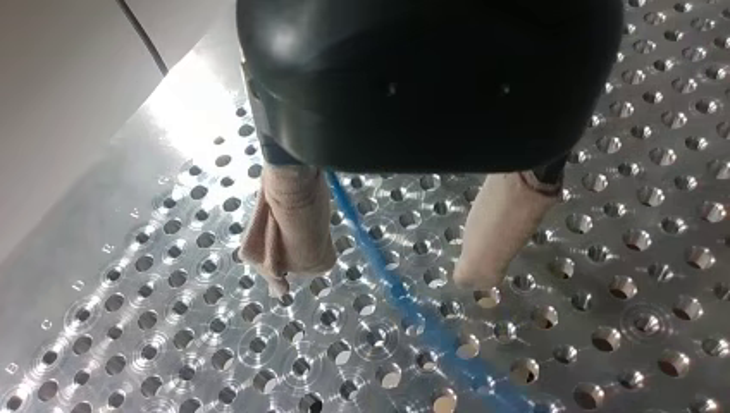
<question>Which of pixel [128, 160] and the perforated metal desk near [646, 258] is the camera farther from?</question>
<answer>Pixel [128, 160] is more distant.</answer>
<question>Find which of pixel [236, 138] and pixel [644, 370] lies farther from the camera.</question>
<answer>Pixel [236, 138], it's more distant.</answer>
<question>Can you tell if pixel [64, 229] is more than 50 centimetres away from the camera?</question>
<answer>nope</answer>
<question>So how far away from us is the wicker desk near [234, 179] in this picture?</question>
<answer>The camera can't see the wicker desk from here.</answer>
